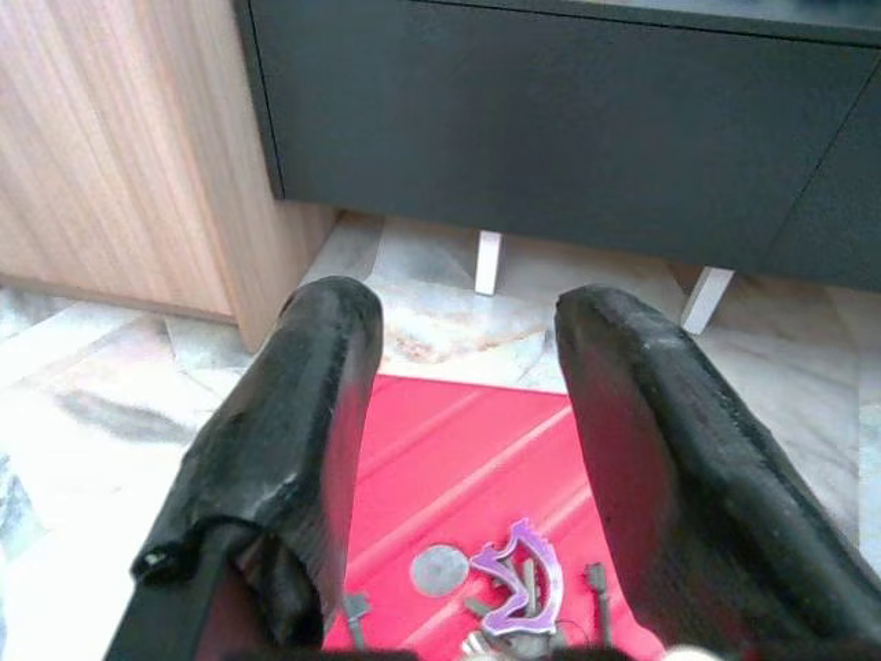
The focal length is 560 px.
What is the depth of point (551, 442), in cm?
36.1
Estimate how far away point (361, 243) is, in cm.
125.0
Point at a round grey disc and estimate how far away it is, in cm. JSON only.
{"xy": [438, 570], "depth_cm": 29.6}
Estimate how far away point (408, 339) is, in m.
1.048
